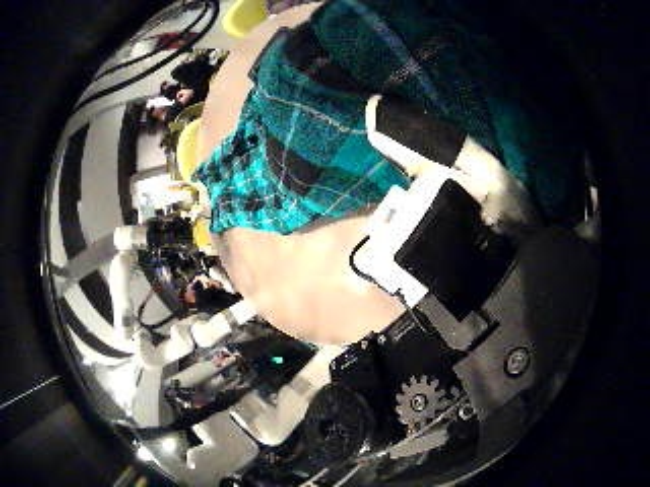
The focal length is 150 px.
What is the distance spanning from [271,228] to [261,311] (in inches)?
14.61

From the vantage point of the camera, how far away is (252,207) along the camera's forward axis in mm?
280

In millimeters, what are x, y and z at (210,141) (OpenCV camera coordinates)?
(-369, -330, 382)

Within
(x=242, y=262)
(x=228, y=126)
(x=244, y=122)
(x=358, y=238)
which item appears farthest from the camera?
(x=242, y=262)

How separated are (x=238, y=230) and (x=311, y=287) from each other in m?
0.26

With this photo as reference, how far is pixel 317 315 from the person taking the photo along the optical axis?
0.897ft

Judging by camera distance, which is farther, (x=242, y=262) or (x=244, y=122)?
(x=242, y=262)

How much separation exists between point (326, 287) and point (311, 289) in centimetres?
3.5

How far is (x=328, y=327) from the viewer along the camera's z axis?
0.27 metres

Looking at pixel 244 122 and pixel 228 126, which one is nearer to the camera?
pixel 244 122

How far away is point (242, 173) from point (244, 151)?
4.5 cm

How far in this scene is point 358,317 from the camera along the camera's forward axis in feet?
0.69

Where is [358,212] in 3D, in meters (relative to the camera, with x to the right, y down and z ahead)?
(0.042, -0.030, 0.163)

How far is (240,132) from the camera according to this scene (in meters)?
0.23

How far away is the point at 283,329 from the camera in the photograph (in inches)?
16.15

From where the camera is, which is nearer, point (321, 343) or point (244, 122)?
point (244, 122)

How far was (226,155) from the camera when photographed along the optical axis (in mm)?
279

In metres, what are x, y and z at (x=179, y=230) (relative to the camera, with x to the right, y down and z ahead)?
(-0.415, -0.027, 0.349)

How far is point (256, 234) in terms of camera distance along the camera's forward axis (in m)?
0.32

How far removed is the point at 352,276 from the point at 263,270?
24.6cm

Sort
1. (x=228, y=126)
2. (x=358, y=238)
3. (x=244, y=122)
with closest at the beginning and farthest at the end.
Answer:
(x=358, y=238) → (x=244, y=122) → (x=228, y=126)

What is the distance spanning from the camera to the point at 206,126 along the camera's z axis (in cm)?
39.2

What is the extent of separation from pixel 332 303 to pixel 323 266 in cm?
6.7
